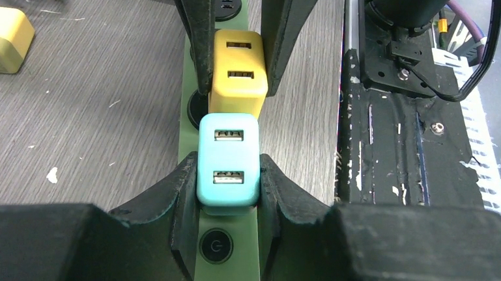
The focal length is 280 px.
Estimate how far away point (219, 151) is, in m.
0.116
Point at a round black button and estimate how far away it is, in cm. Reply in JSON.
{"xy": [217, 246], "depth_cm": 14.5}
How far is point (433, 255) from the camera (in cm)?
3.1
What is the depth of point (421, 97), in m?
0.248
